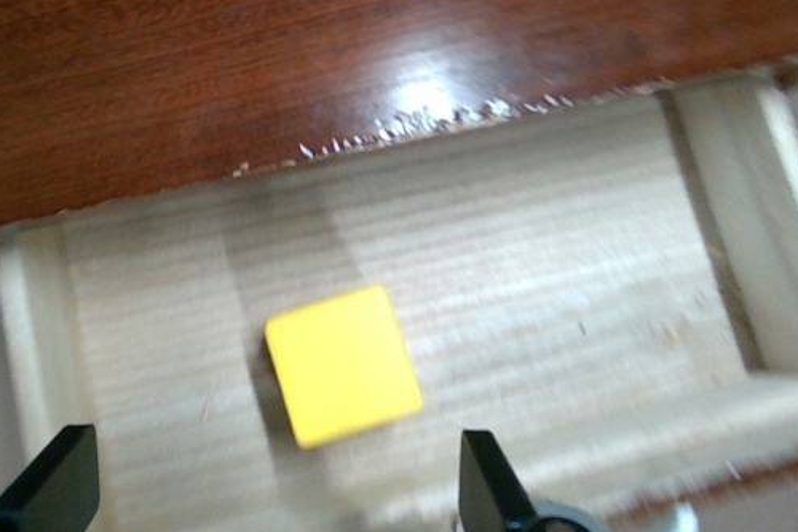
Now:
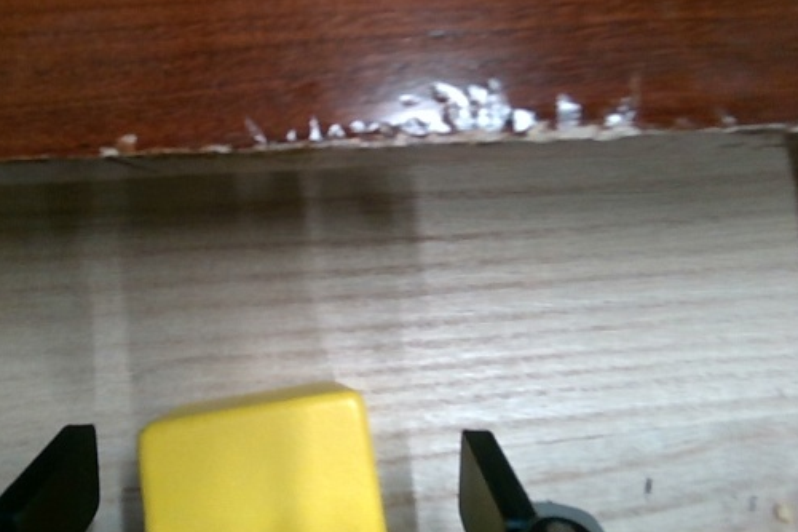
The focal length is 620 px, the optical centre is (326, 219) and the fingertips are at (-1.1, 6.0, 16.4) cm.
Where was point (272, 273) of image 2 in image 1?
[318, 230]
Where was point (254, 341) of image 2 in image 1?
[315, 274]
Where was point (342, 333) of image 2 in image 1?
[369, 260]
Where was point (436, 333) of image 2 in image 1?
[430, 252]
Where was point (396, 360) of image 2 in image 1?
[407, 273]
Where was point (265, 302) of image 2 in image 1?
[317, 248]
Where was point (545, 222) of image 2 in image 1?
[493, 169]
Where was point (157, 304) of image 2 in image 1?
[250, 260]
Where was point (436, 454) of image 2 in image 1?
[440, 329]
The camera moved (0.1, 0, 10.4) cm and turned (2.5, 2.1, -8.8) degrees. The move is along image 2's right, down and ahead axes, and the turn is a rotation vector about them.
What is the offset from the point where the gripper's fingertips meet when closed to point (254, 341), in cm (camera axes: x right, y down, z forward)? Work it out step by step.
Same point in image 1: (315, 274)
Lens distortion: small
Without the rotation = (315, 274) rotated by (-2.5, -2.1, 8.8) degrees = (282, 297)
Disparity in y = 297 - 341 = -44 px
Pixels from centre = 297 - 219 = 78 px
Depth = (focal length * move down - pixels from centre * move ahead) / disparity = (620 * 0 - 78 * 10.4) / (-44) = (0 - 811.2) / (-44) = -811.2 / (-44) = 18.4 cm
Right of the camera = (x - centre x) * depth / focal length = (254 - 326) * 18.4 / 620 = -2.1 cm
Down from the camera = (y - centre y) * depth / focal length = (341 - 219) * 18.4 / 620 = 3.6 cm
Offset = (right, down, depth) - fingertips = (-2.1, 3.6, 18.4) - (-1.1, 6.0, 16.4) = (-1.0, -2.4, 2.0) cm
Between the fingers? no
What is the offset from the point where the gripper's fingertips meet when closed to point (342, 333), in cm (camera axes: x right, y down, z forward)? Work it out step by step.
Same point in image 1: (369, 260)
Lens distortion: small
Without the rotation = (369, 260) rotated by (-2.5, -2.1, 8.8) degrees = (338, 291)
Disparity in y = 291 - 333 = -42 px
Pixels from centre = 291 - 219 = 72 px
Depth = (focal length * move down - pixels from centre * move ahead) / disparity = (620 * 0 - 72 * 10.4) / (-42) = (0 - 748.8) / (-42) = -748.8 / (-42) = 17.8 cm
Right of the camera = (x - centre x) * depth / focal length = (342 - 326) * 17.8 / 620 = 0.5 cm
Down from the camera = (y - centre y) * depth / focal length = (333 - 219) * 17.8 / 620 = 3.3 cm
Offset = (right, down, depth) - fingertips = (0.5, 3.3, 17.8) - (-1.1, 6.0, 16.4) = (1.6, -2.7, 1.4) cm
Between the fingers? no
